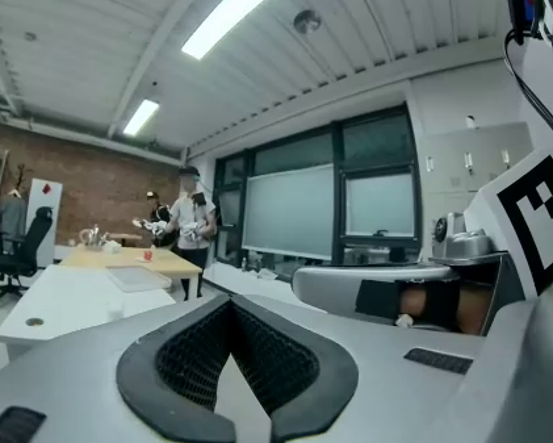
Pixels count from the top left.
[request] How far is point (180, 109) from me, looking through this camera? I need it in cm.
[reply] Its depth is about 254 cm.
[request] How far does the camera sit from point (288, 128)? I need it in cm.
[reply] I'd say 274 cm.
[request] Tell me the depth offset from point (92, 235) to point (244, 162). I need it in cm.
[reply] It's 218 cm deeper.
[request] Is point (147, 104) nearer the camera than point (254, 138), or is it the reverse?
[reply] Point (147, 104) is in front.
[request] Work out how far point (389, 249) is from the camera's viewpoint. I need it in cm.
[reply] 212 cm.
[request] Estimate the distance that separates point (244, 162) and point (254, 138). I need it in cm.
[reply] approx 52 cm
